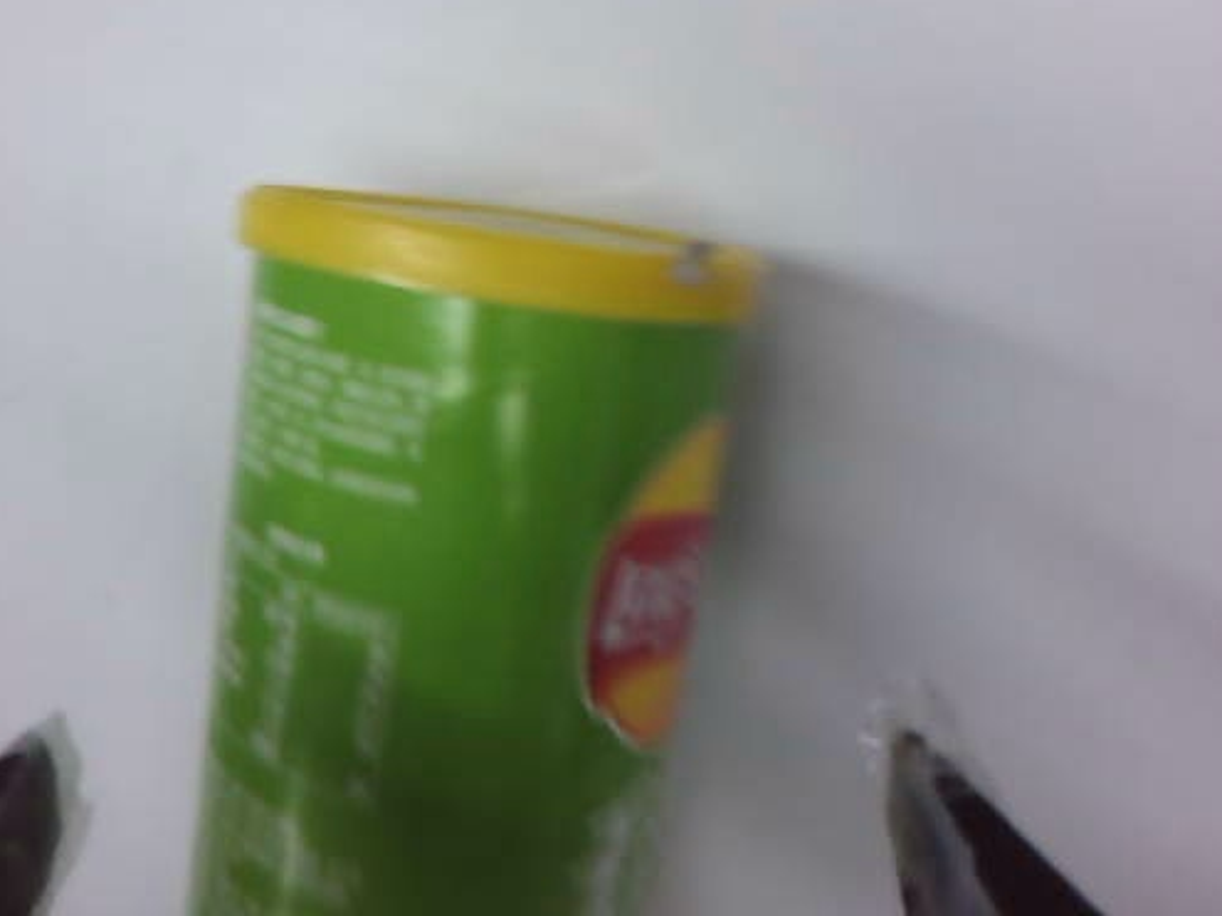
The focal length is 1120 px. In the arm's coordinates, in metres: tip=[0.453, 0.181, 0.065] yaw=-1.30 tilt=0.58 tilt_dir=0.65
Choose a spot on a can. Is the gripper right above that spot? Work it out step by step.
Can: at (455, 574)
Going straight down, the gripper lands at: (543, 649)
Offset right in the picture: about -0.009 m
Offset up in the picture: about 0.009 m
Picture right, in the arm's axes = (cos(yaw), sin(yaw)) = (cos(-1.30), sin(-1.30)) = (0.267, -0.964)
Picture up, in the arm's axes = (-sin(yaw), cos(yaw)) = (0.964, 0.267)
Move = offset right * picture right + offset up * picture up = -0.009 * (0.267, -0.964) + 0.009 * (0.964, 0.267) = (0.006, 0.011) m
Target = tip + move = (0.453, 0.181) + (0.006, 0.011) = (0.459, 0.192) m
Distance to move = sqrt(0.006^2 + 0.011^2) = 0.013 m
Lined up (within 0.02 m)? 0.013 < 0.02, so yes
